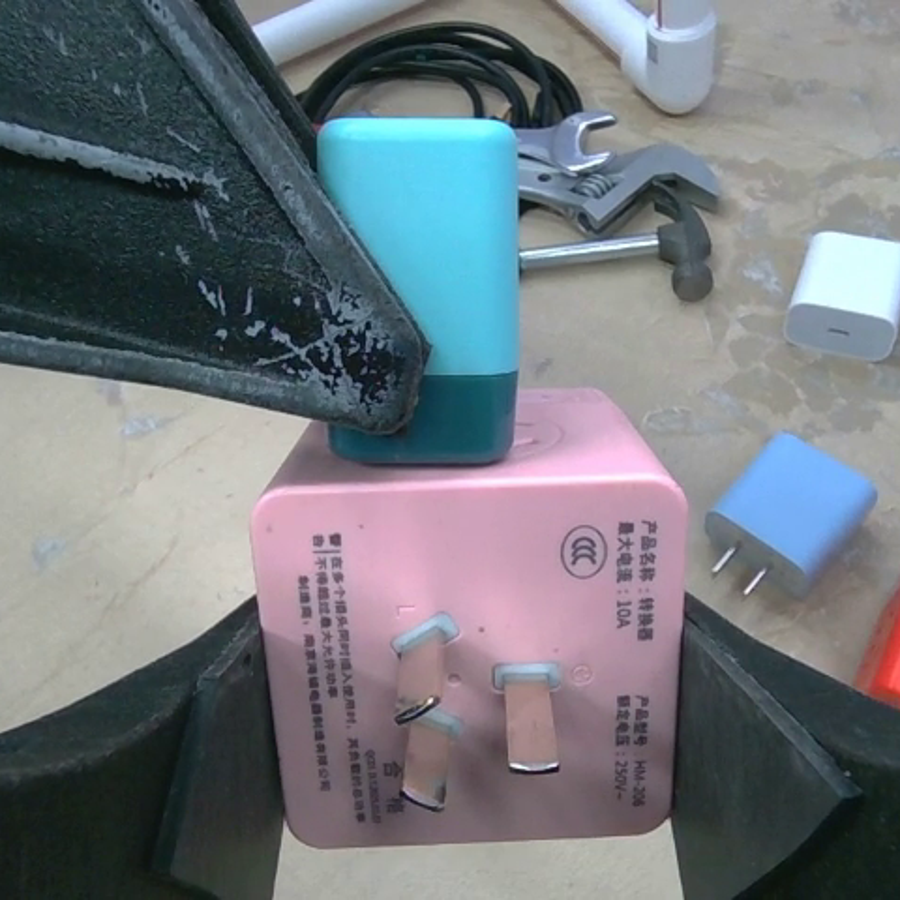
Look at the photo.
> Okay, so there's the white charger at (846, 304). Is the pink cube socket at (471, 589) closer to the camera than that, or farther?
closer
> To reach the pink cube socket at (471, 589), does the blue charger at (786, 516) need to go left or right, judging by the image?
left
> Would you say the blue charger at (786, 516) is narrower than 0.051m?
Yes
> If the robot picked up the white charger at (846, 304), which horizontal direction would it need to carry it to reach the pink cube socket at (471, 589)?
left
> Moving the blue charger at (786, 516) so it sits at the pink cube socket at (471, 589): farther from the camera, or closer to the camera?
closer
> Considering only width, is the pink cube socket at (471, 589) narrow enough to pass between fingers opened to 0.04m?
No
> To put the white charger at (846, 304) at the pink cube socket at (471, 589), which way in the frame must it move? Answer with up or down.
down
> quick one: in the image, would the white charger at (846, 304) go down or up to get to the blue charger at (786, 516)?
down
